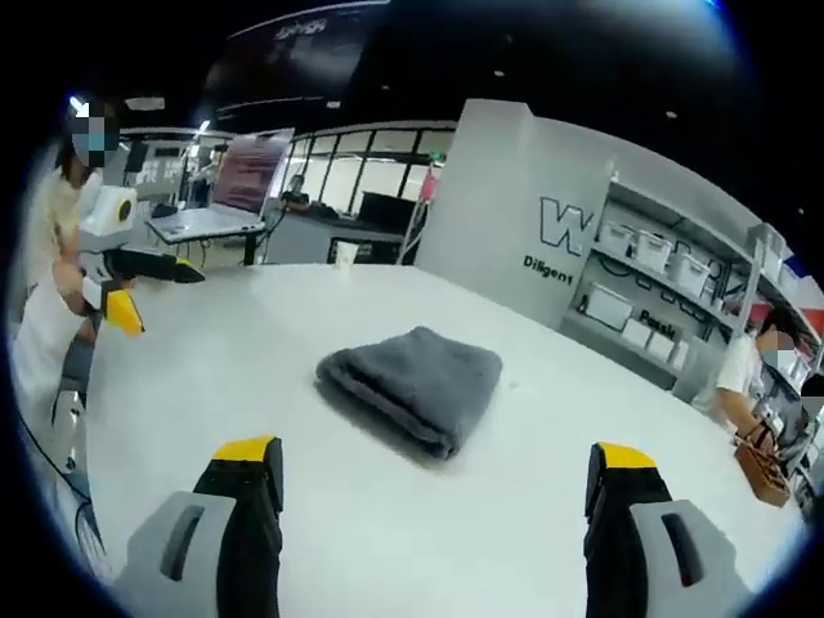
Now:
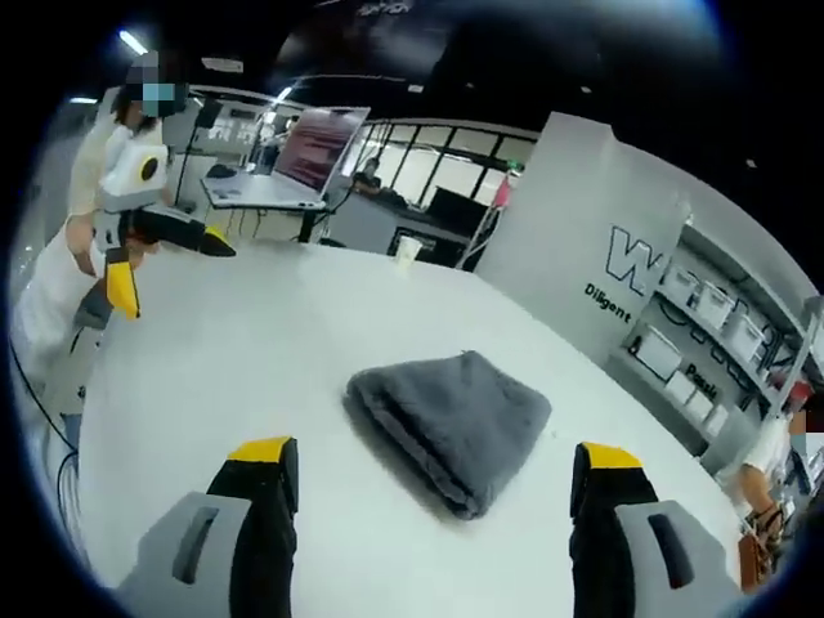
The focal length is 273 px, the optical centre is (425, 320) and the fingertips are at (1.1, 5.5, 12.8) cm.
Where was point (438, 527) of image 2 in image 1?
[421, 470]
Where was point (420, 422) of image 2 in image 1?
[385, 382]
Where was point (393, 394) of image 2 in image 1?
[357, 364]
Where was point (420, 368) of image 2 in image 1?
[377, 346]
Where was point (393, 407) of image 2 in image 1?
[359, 376]
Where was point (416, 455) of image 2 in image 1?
[386, 409]
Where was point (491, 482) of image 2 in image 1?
[458, 420]
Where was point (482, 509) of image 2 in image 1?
[456, 444]
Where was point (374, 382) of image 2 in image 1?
[339, 359]
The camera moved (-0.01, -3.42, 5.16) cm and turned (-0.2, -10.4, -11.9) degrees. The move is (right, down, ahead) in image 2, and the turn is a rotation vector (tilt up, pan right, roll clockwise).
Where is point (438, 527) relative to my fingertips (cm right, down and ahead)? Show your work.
Match in image 1: (421, 470)
Lens distortion: too large to triangulate
Depth by eye ≈ 19.9 cm
Right of the camera ≈ 1.1 cm
Down from the camera ≈ 19.1 cm
Offset = (right, down, depth) - fingertips = (1.1, 19.1, 19.9) - (1.1, 5.5, 12.8) = (0.0, 13.6, 7.1) cm
Between the fingers? no
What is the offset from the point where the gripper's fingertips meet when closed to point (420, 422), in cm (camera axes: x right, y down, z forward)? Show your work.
Match in image 1: (385, 382)
Lens distortion: too large to triangulate
Depth by eye ≈ 23.6 cm
Right of the camera ≈ -0.5 cm
Down from the camera ≈ 9.3 cm
Offset = (right, down, depth) - fingertips = (-0.5, 9.3, 23.6) - (1.1, 5.5, 12.8) = (-1.6, 3.8, 10.8) cm
Between the fingers? no
